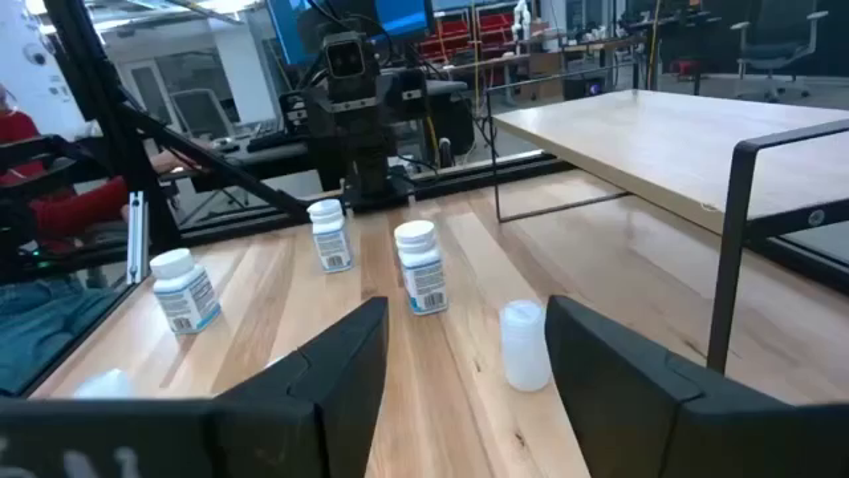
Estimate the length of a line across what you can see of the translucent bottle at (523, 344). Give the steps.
Physical size: about 6.9 cm
Edges: (518, 300), (530, 390)
Apparent size = sqrt((530 - 518)^2 + (390 - 300)^2) = 91 px
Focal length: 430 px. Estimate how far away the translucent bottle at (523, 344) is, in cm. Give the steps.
Depth = focal length * physical size / apparent size = 430 * 6.9 / 91 = 32.6 cm
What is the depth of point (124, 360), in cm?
43.8
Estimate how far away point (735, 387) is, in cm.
6.2
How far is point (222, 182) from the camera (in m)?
0.719
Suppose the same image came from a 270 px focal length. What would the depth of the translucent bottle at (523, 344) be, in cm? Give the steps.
Depth = focal length * physical size / apparent size = 270 * 6.9 / 91 = 20.5 cm
